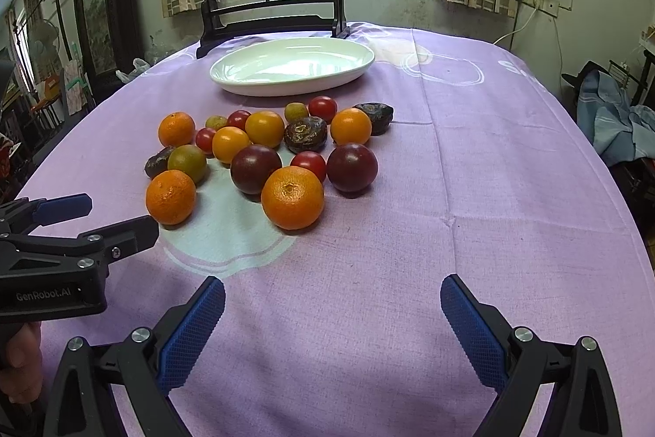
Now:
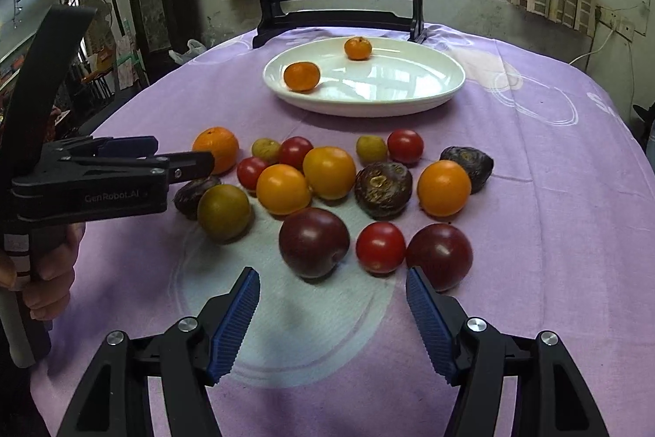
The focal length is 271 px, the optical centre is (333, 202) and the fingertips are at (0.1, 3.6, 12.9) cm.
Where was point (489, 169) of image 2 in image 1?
[389, 114]
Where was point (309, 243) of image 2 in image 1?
[250, 165]
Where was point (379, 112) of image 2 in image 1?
[303, 89]
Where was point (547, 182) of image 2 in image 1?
[446, 123]
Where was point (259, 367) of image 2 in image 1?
[222, 262]
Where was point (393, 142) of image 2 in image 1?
[312, 106]
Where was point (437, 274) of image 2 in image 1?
[349, 176]
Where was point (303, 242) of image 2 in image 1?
[246, 165]
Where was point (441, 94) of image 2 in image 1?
[352, 70]
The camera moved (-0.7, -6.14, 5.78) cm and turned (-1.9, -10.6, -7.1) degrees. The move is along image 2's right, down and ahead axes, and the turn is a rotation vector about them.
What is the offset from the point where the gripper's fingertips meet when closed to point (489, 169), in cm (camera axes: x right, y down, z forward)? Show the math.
In image 1: (389, 114)
Lens distortion: significant, but it mostly cancels in the depth
Without the rotation = (389, 114) rotated by (1.9, 10.6, 7.1) degrees = (457, 110)
Parallax in y = 110 - 169 = -59 px
Pixels from centre = 110 - 202 = -92 px
Depth = (focal length × move down - pixels from centre × move ahead) / parallax = (271 × (-6.14) - (-92) × 5.78) / (-59) = (-1663.94 - (-531.76)) / (-59) = -1132.18 / (-59) = 19.2 cm
Right of the camera ≈ 12.6 cm
Down from the camera ≈ -2.6 cm
From the fingertips = (right, down, depth) - fingertips = (12.6, -2.6, 19.2) - (0.1, 3.6, 12.9) = (12.5, -6.2, 6.3) cm
Between the fingers? no
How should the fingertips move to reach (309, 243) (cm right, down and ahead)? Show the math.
In image 1: (250, 165)
Lens distortion: small
Without the rotation = (250, 165) rotated by (1.9, 10.6, 7.1) degrees = (308, 151)
Parallax in y = 151 - 243 = -92 px
Pixels from centre = 151 - 202 = -51 px
Depth = (focal length × move down - pixels from centre × move ahead) / parallax = (271 × (-6.14) - (-51) × 5.78) / (-92) = (-1663.94 - (-294.78)) / (-92) = -1369.16 / (-92) = 14.9 cm
Right of the camera = (x - centre x) × depth / focal length = (309 - 333) × 14.9 / 271 = -1.3 cm
Down from the camera = (y - centre y) × depth / focal length = (243 - 202) × 14.9 / 271 = 2.3 cm
From the fingertips = (right, down, depth) - fingertips = (-1.3, 2.3, 14.9) - (0.1, 3.6, 12.9) = (-1.4, -1.3, 2.0) cm
Between the fingers? no
